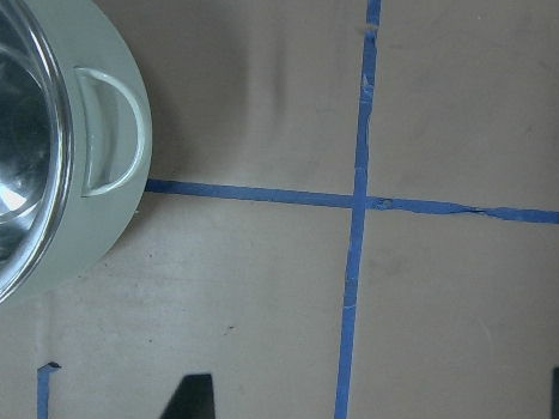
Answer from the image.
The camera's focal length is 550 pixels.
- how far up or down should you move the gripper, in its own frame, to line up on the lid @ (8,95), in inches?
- up 3.8 in
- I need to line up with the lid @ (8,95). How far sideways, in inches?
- left 9.5 in
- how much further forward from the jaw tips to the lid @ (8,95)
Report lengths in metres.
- 0.233 m
